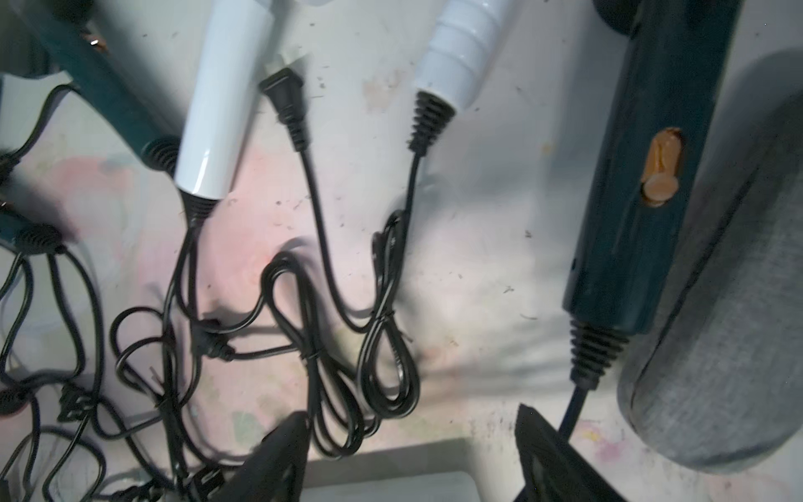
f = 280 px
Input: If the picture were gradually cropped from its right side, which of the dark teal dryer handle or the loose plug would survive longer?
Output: the loose plug
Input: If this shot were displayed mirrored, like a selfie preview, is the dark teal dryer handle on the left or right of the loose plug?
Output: left
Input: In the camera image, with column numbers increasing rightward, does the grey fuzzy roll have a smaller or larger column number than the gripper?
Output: larger
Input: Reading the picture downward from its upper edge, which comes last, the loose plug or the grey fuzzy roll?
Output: the grey fuzzy roll
